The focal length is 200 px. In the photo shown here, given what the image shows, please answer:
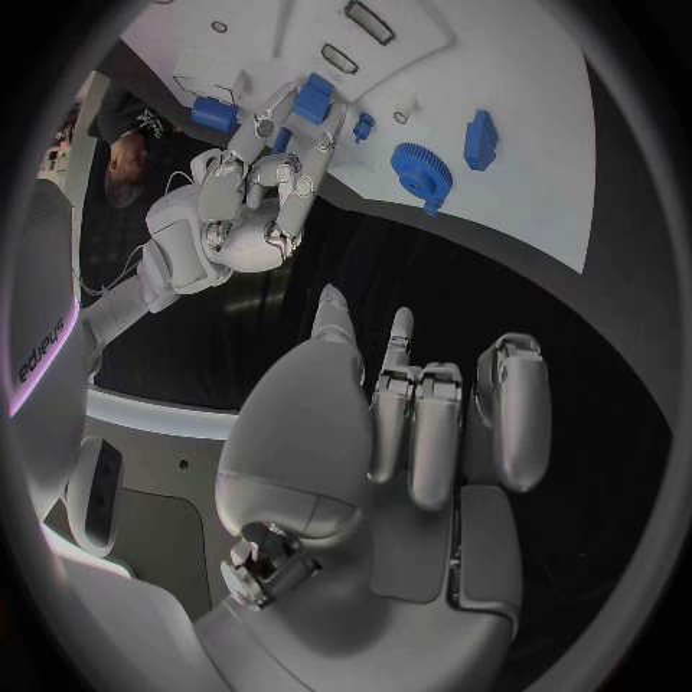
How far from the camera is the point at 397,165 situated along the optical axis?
15.4 cm

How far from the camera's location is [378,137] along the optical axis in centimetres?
15.0

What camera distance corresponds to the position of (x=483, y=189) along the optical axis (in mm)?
124

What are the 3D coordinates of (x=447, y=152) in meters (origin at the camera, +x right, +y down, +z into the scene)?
(0.080, -0.123, 0.115)

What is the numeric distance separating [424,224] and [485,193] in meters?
0.208

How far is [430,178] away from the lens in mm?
145

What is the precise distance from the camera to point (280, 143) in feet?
0.597

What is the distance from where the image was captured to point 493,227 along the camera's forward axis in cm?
15.8

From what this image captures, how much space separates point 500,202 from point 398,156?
9.7cm

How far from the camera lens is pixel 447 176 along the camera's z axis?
0.452ft

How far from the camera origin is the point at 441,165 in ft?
0.432

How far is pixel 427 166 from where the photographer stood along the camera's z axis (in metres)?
0.133

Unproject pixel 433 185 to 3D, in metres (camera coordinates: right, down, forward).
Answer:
(0.081, -0.120, 0.150)

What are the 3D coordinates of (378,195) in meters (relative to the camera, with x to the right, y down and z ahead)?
(0.055, -0.208, 0.301)

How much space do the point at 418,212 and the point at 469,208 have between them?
5.69 inches

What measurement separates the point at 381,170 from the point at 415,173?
0.089m
